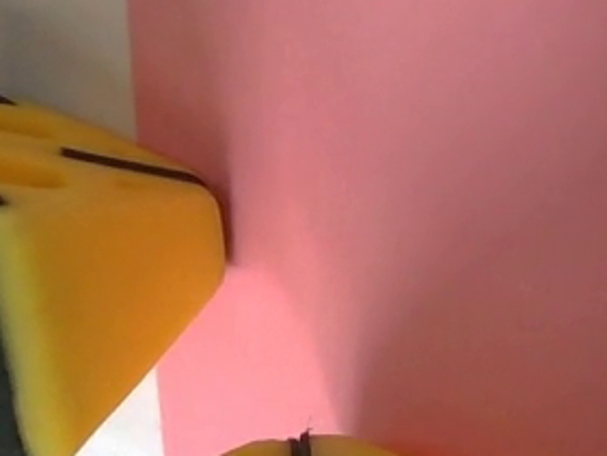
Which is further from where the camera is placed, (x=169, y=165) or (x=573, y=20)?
(x=169, y=165)

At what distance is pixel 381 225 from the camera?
11.2cm

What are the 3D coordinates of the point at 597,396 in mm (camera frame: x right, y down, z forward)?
(34, 20, 102)

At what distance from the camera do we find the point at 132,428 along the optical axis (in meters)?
0.150

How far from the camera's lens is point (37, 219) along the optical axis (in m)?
0.093

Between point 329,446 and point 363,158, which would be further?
point 363,158

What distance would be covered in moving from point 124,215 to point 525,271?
0.049 metres

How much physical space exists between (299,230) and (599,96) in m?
0.045

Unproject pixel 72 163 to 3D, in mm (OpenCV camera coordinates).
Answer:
(-31, -9, 112)

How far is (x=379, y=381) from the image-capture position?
11.9 centimetres

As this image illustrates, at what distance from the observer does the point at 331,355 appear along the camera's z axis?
0.122 m

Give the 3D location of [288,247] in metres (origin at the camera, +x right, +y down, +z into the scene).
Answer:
(-0.002, 0.003, 0.121)

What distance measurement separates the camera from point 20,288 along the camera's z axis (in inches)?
3.68

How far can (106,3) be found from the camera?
0.128 meters

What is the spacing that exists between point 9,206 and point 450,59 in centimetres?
5.3

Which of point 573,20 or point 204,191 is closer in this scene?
point 573,20

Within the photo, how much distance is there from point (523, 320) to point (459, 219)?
14 millimetres

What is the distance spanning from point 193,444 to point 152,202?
5.1 centimetres

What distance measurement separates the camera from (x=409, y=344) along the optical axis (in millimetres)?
114

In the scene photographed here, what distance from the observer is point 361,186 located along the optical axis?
0.367 ft

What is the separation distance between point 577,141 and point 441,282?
0.99 inches
